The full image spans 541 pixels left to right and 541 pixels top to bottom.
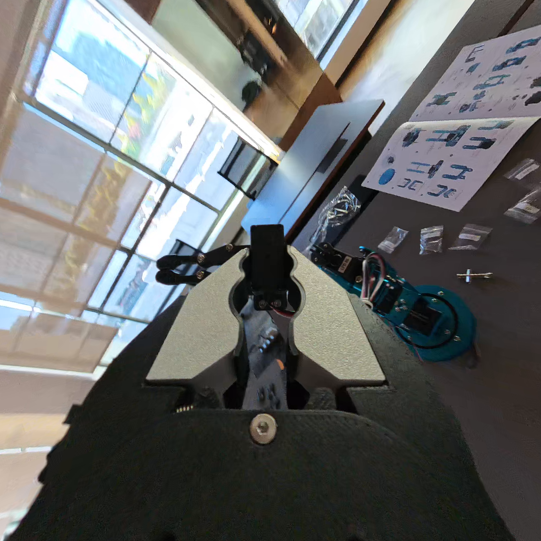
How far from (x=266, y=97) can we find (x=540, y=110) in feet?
9.084

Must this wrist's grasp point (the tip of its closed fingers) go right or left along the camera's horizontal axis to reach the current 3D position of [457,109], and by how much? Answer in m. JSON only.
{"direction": "right", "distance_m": 0.445}

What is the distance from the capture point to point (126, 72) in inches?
98.67

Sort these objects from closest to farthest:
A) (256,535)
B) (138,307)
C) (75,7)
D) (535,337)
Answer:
(256,535)
(535,337)
(75,7)
(138,307)

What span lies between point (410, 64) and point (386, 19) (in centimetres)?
129.4

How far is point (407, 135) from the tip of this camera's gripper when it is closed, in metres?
0.678

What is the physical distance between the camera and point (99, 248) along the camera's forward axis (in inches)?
129.13

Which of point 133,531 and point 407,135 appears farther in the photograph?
point 407,135

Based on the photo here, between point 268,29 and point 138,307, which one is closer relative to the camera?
point 268,29

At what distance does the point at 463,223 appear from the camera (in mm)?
444

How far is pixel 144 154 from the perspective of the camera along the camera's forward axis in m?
2.936

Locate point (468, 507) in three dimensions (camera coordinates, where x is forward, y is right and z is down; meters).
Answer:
(0.042, 0.037, 0.044)

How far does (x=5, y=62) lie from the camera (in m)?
1.992

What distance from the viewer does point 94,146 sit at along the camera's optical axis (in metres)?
2.710

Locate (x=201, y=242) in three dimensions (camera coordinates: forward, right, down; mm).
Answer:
(3820, -1169, -477)

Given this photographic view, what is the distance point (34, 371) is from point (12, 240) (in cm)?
214.5

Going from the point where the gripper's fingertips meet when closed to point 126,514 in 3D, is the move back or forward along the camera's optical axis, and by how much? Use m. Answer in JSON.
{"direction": "back", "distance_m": 0.113}

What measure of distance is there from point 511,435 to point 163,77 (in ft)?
12.301

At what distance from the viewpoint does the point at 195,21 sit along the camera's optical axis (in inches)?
81.96

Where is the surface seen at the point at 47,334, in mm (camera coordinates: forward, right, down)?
(3482, -3426, 979)

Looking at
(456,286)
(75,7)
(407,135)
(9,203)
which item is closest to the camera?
(456,286)

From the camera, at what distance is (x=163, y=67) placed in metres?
2.608

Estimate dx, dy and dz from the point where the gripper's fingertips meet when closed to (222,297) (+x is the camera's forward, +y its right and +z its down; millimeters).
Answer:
(-59, -19, 25)

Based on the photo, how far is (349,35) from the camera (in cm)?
285.9

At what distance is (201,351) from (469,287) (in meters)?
0.495

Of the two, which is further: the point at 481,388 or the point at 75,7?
the point at 75,7

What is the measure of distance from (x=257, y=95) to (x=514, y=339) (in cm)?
305.6
